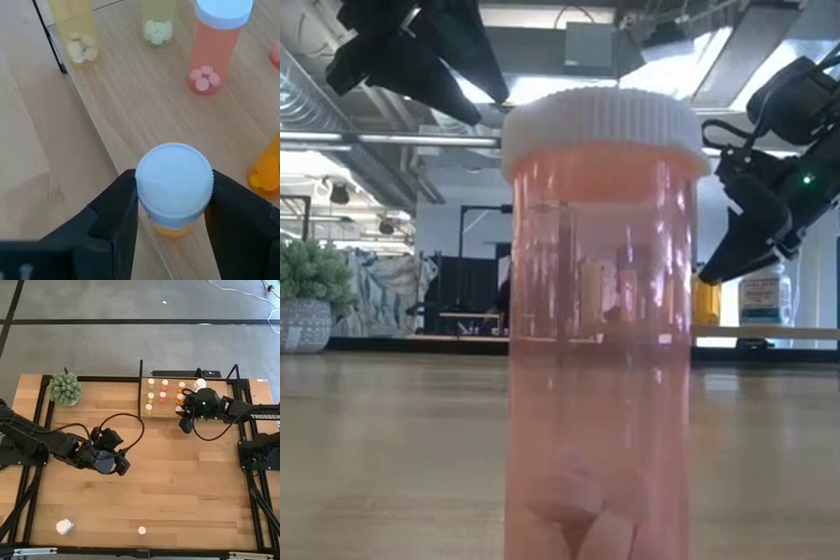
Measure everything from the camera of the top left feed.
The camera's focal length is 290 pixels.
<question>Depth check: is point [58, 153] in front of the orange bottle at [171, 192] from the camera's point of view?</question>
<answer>no</answer>
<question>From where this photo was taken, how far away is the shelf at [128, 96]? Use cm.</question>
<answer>Around 18.1 cm.</answer>
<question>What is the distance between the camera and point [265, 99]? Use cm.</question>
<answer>The camera is 17.6 cm from point [265, 99].</answer>
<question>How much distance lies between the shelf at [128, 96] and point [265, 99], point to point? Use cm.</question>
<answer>Best guess: 8.6 cm.</answer>
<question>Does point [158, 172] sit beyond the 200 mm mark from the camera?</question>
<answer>no</answer>
